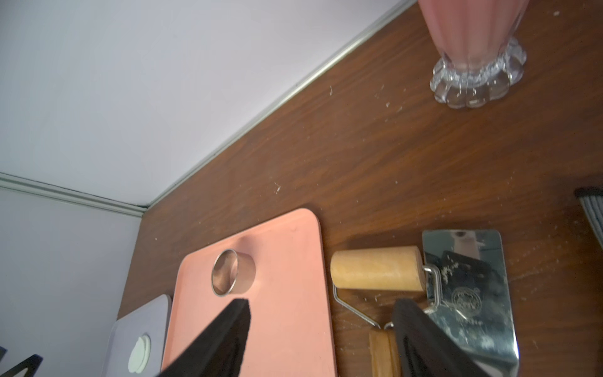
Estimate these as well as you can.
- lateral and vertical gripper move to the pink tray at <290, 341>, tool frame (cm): left 3, down 21
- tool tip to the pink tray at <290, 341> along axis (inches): 4
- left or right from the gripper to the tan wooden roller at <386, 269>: right
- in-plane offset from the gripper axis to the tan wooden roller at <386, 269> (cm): right 8, down 8
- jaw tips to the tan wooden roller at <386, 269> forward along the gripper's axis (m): 0.10
